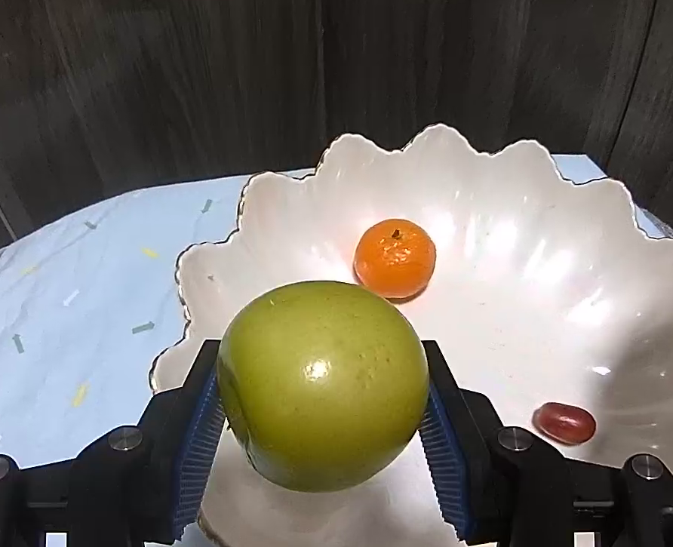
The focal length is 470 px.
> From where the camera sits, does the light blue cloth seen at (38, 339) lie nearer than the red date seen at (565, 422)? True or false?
False.
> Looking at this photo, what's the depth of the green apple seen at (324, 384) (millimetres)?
81 millimetres.
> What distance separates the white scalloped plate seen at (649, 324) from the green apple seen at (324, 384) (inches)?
9.2 inches.
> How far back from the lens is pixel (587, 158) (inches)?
14.5 inches.
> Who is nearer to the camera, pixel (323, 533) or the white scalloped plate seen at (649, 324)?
Pixel (323, 533).
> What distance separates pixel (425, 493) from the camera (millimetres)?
198 millimetres.
